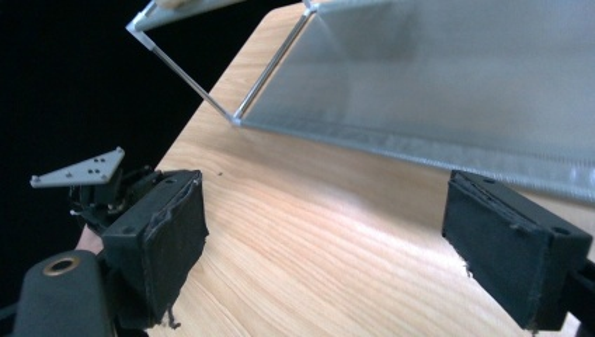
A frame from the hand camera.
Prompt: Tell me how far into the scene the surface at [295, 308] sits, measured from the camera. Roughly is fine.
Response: 11 inches

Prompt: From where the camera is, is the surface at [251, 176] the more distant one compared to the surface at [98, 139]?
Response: no

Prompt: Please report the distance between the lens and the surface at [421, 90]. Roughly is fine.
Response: 13 inches

